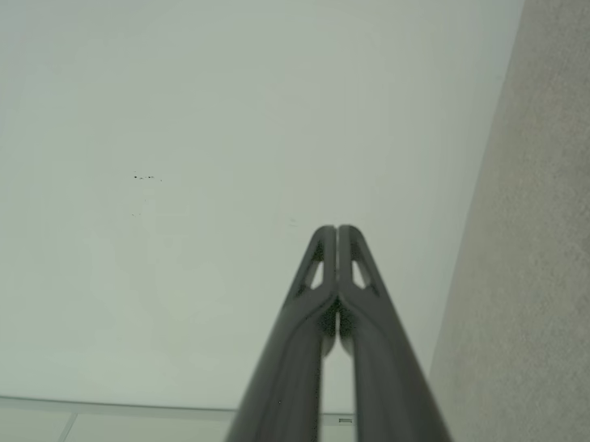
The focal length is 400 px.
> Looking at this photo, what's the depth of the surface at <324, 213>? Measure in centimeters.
Roughly 70.1 centimeters
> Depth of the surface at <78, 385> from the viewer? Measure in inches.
Roughly 43.6 inches
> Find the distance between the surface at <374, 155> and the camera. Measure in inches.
Roughly 24.6 inches
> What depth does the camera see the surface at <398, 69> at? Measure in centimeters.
Roughly 54.1 centimeters
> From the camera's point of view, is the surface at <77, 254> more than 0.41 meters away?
Yes
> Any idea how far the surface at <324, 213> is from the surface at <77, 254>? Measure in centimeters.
Roughly 49.4 centimeters
